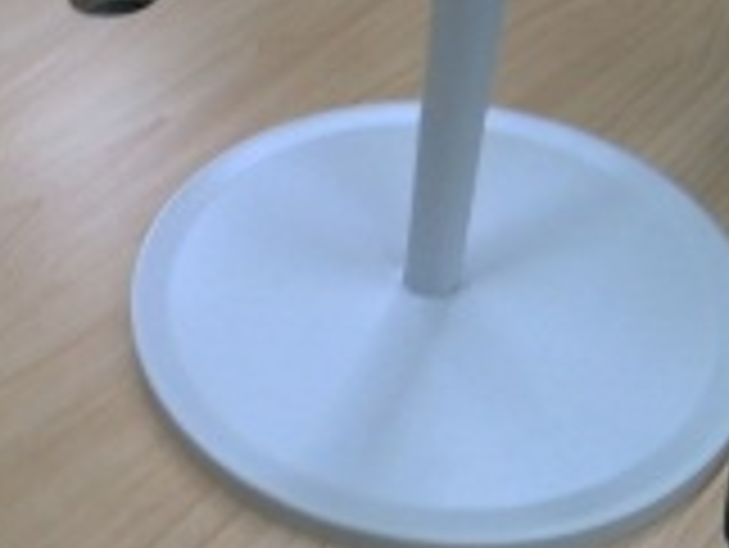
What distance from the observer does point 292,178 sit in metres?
0.38

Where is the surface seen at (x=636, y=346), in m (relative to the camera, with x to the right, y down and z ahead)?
(0.085, 0.024, 0.332)

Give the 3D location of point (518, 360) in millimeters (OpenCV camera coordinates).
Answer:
(47, 28, 325)

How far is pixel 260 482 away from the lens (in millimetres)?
284

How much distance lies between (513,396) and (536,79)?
0.19 m

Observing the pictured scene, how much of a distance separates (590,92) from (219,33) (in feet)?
0.57

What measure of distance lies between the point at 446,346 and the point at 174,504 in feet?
0.34

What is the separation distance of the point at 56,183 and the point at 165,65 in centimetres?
9.4

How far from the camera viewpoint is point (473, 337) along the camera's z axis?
0.33 meters

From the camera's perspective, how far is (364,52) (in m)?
0.47

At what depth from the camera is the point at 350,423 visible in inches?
11.92

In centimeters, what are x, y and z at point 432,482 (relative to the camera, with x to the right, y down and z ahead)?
(1.8, 6.1, 28.9)

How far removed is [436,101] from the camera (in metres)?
0.30

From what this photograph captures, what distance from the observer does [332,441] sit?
29.8 cm

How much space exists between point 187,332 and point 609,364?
13.5 cm

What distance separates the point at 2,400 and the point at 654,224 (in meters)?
0.24

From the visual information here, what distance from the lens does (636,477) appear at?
0.29 meters

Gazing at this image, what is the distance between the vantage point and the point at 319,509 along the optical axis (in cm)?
27.8
